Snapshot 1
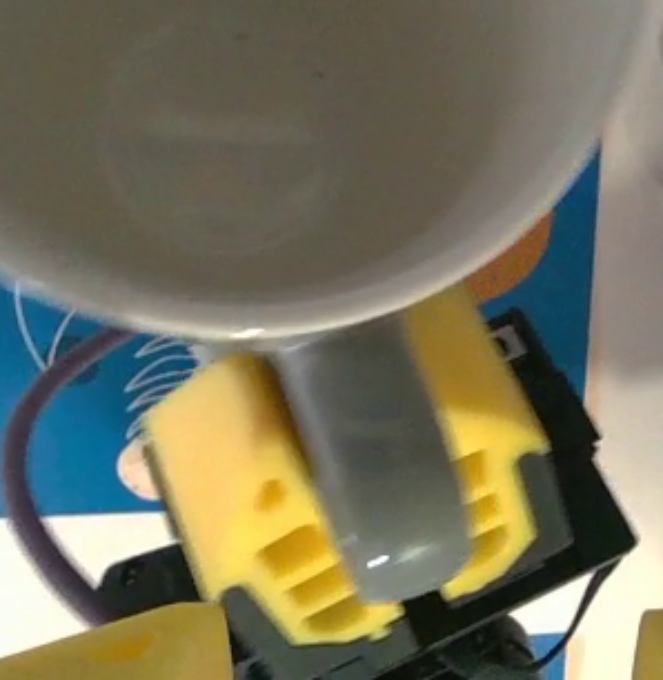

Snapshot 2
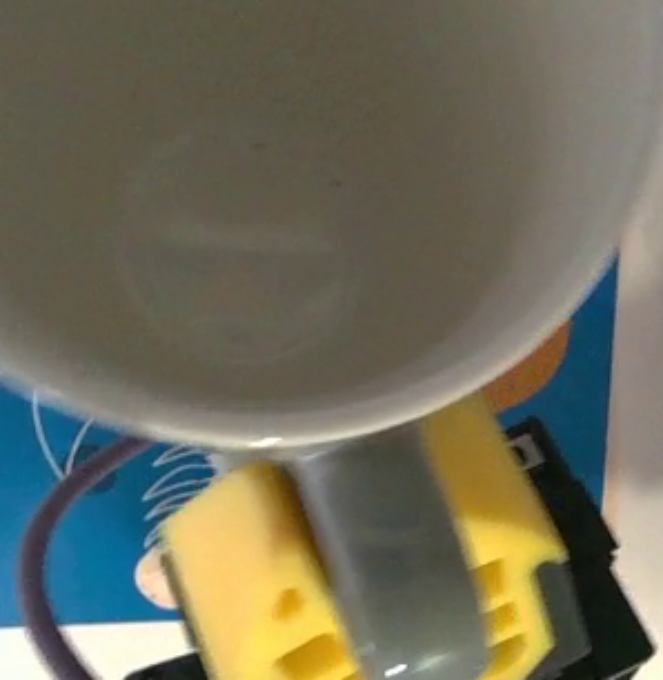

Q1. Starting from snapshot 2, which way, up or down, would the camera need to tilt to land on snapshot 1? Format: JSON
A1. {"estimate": "down"}

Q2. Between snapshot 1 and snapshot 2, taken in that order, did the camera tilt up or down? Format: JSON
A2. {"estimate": "up"}

